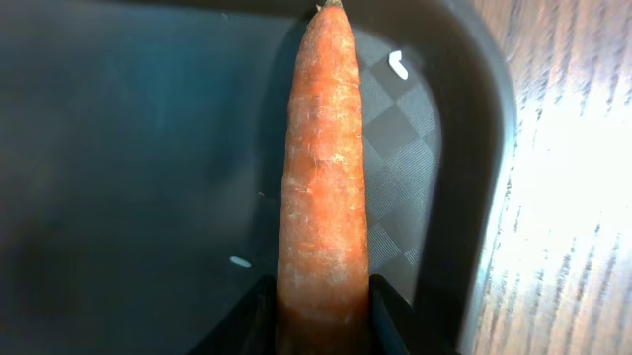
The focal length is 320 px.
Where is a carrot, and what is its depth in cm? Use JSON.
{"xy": [323, 260], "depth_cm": 7.6}
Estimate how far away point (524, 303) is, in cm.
9.8
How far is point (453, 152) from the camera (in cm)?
8.9
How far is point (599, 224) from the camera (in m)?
0.09
